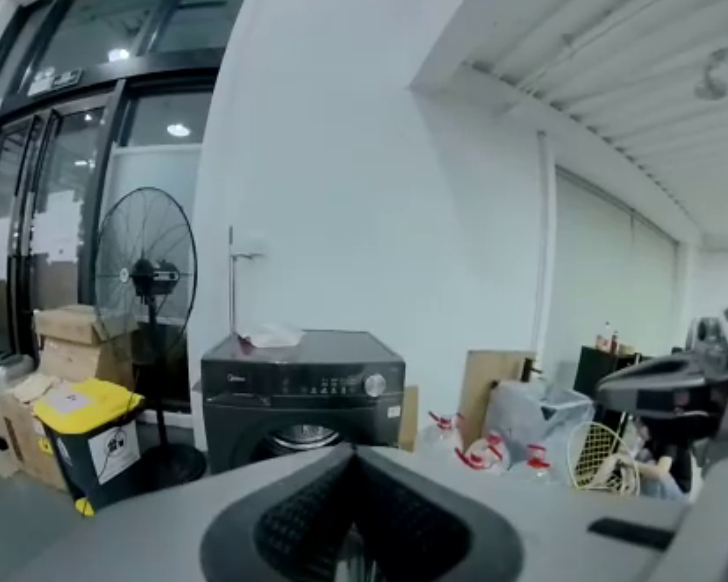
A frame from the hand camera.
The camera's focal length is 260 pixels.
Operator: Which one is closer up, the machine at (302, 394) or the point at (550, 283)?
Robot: machine at (302, 394)
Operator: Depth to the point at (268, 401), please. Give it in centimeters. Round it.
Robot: 67
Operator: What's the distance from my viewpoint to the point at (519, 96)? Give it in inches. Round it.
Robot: 63
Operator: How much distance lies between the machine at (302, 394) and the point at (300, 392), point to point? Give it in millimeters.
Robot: 7
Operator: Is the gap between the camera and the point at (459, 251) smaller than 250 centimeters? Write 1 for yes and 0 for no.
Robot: 1
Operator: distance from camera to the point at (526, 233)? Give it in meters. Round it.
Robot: 1.80
